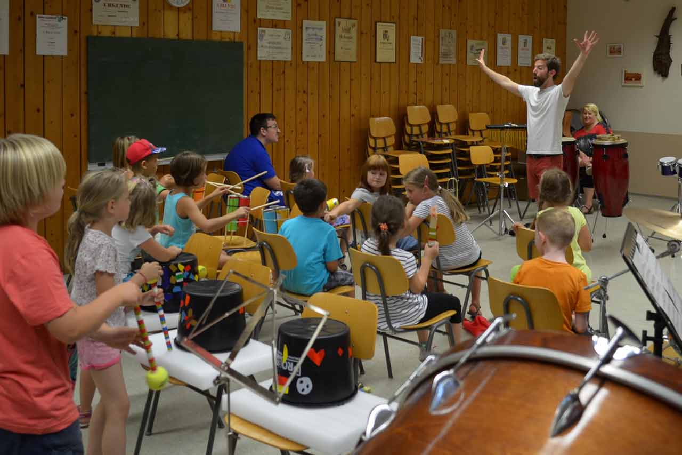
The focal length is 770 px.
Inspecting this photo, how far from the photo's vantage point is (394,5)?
8742mm

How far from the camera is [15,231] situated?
5.66ft

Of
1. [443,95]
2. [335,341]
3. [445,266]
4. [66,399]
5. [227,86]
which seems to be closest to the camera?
[66,399]

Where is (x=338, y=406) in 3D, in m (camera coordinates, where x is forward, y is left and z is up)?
(2.38, 0.01, -0.56)

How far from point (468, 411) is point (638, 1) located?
34.5ft

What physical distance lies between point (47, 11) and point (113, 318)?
4.39 meters

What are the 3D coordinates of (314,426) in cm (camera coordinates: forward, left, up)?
(225, 8, -59)

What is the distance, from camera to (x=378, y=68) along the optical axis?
8703 mm

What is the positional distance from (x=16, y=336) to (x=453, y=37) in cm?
836

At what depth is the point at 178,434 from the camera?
11.2 feet

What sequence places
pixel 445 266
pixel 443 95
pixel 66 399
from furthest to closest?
1. pixel 443 95
2. pixel 445 266
3. pixel 66 399

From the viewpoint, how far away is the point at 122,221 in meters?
3.59

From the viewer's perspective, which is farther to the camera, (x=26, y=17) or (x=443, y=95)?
(x=443, y=95)

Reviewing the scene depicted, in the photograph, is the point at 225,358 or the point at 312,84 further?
the point at 312,84

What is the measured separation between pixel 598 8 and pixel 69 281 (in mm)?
8365

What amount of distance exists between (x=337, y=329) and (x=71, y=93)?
477 centimetres

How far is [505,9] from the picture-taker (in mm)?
10055

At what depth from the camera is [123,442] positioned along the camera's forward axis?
2.62 meters

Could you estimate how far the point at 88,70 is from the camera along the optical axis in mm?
6500

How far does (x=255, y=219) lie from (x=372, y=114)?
289 centimetres

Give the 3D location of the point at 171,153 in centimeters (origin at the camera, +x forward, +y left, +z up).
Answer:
(709, 157, 69)

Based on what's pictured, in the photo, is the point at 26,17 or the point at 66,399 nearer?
the point at 66,399

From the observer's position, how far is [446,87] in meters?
9.52
